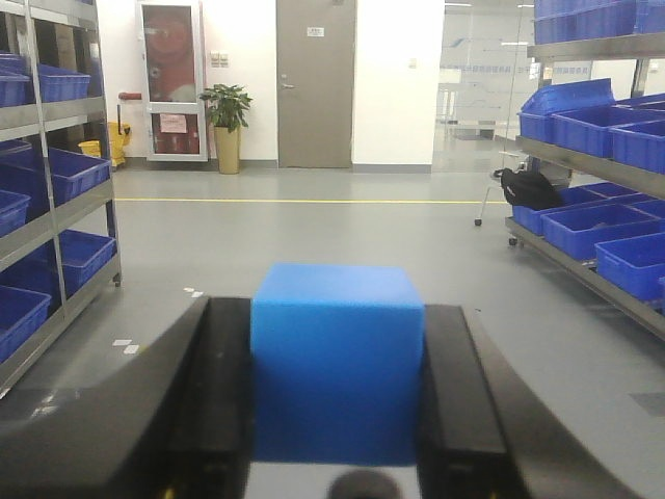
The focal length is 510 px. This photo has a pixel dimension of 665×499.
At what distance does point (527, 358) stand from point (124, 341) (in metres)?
1.620

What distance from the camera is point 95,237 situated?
8.179ft

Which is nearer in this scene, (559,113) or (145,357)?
(145,357)

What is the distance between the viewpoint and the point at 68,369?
6.339ft

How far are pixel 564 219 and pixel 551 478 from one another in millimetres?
3004

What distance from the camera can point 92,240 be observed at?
8.160 feet

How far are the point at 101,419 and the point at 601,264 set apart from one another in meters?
2.593

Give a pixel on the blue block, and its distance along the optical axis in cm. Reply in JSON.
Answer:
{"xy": [338, 364], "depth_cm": 9.5}

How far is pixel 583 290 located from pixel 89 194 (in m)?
2.446

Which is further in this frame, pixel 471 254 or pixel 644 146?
pixel 471 254

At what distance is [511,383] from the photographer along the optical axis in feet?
0.287

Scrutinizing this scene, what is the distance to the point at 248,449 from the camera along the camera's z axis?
8.9cm

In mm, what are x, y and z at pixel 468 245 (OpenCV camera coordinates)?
(948, 123, 3313)

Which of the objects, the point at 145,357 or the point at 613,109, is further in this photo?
the point at 613,109

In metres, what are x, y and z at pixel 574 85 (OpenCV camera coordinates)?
(1.369, -0.761, 2.806)

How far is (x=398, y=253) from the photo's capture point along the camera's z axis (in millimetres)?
3171

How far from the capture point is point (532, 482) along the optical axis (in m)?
0.064

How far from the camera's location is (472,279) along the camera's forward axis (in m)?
2.794
